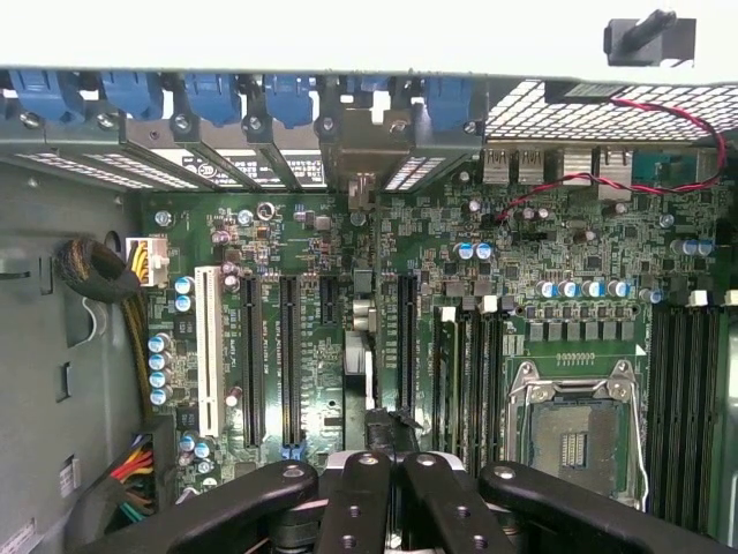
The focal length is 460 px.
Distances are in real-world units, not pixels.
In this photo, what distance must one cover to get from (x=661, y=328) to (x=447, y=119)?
0.670 ft

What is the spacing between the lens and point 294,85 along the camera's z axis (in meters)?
0.114

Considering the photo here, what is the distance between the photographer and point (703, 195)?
0.250 meters

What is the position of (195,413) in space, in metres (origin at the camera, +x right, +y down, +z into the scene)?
(-0.090, 0.069, 0.236)

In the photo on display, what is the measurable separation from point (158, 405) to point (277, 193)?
12.7cm

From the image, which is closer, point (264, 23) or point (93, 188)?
point (264, 23)

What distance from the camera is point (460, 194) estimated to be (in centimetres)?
24.0

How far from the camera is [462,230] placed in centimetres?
24.2

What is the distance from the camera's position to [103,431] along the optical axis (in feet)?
0.672

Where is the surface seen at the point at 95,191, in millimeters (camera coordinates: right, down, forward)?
(-121, -40, 199)

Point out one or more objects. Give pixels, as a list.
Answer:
- gpu (360, 358)

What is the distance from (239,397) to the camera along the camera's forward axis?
238 mm

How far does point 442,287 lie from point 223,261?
0.380 feet

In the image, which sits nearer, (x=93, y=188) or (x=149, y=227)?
(x=93, y=188)

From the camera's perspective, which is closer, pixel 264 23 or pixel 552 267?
pixel 264 23

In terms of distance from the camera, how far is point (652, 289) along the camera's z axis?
250mm

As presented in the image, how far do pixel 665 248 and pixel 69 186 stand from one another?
29.5 cm

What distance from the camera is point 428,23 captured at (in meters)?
0.087
